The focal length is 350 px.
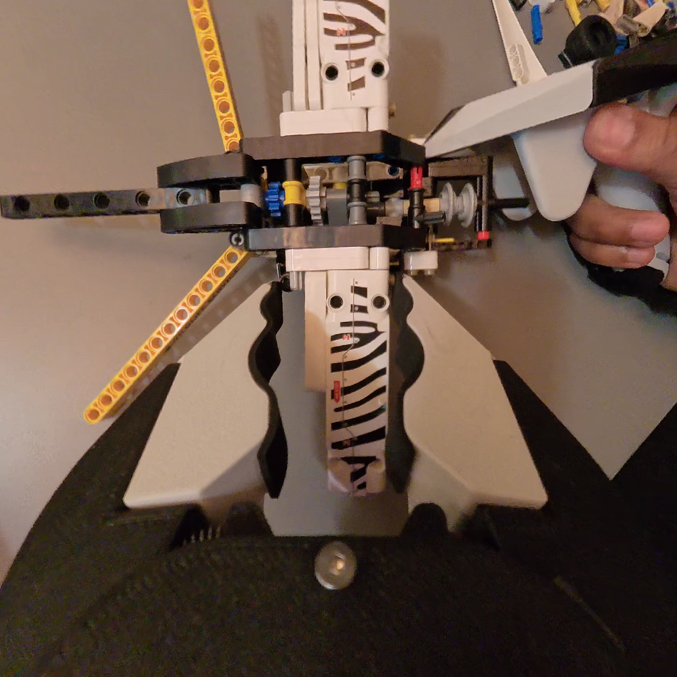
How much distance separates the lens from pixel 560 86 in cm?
12.9

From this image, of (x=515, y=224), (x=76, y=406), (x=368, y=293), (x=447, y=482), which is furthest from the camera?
(x=515, y=224)

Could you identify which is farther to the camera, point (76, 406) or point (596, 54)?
point (596, 54)

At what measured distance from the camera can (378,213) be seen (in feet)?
0.46

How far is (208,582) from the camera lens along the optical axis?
50mm

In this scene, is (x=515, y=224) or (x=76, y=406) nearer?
(x=76, y=406)

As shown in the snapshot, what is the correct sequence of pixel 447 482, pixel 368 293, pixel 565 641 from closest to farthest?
pixel 565 641 → pixel 447 482 → pixel 368 293

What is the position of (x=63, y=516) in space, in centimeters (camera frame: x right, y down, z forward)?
(-4.6, 3.0, 6.1)

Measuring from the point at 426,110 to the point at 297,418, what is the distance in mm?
193

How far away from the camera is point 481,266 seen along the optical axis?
0.21m

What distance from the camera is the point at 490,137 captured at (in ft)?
0.46

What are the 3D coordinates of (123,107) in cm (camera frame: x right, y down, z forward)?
(-10.4, -11.4, 16.8)

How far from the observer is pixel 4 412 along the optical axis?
5.97 inches

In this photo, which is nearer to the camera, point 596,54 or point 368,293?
point 368,293

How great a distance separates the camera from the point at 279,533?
0.566 ft

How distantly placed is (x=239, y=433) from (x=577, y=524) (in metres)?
0.06

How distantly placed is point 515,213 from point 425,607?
196 mm

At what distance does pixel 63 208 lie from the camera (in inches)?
5.38

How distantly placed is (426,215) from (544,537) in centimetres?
11.5

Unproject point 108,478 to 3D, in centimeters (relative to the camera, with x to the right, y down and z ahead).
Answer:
(-4.3, 2.5, 6.7)

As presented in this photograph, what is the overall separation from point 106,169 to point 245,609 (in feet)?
0.63

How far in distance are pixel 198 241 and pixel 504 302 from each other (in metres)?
0.17

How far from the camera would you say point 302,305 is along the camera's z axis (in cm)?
18.2
